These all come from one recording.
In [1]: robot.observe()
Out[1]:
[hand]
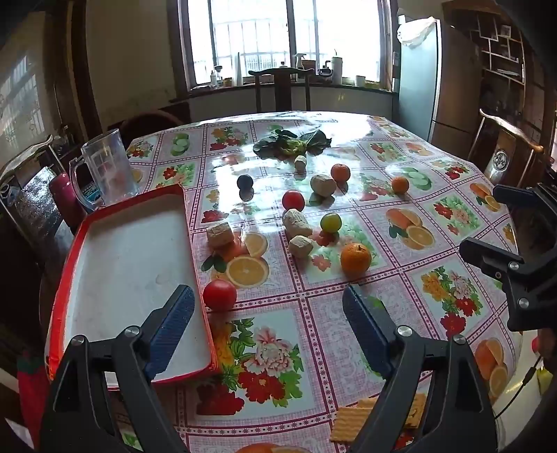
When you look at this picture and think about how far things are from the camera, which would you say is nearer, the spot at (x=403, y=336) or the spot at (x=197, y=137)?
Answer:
the spot at (x=403, y=336)
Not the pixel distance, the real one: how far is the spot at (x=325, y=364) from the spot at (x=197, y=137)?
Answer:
21.2 in
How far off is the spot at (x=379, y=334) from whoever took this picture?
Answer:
2.7 in
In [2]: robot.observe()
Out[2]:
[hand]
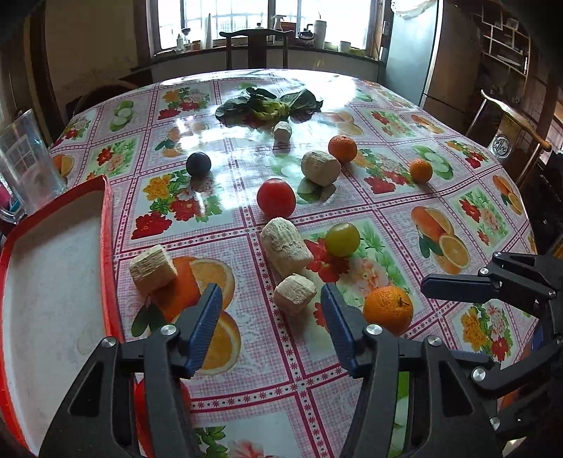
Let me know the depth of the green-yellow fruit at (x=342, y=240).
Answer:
5.9 in
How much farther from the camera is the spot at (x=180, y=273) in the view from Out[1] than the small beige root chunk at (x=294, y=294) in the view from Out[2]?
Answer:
4.4 in
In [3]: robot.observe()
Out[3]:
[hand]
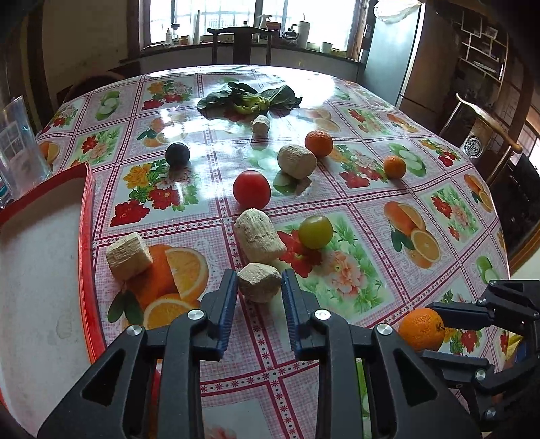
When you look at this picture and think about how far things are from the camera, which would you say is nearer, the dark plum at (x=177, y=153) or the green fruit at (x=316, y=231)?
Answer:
the green fruit
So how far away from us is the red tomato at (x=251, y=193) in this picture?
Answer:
6.5 in
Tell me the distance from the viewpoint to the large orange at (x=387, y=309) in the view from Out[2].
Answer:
4.3 in
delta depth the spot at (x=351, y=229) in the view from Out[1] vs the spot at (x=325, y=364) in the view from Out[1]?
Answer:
4.8 in
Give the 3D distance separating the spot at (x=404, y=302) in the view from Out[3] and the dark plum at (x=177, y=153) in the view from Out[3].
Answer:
10.2 in
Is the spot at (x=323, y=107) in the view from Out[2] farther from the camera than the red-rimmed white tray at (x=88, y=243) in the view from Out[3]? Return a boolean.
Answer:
true
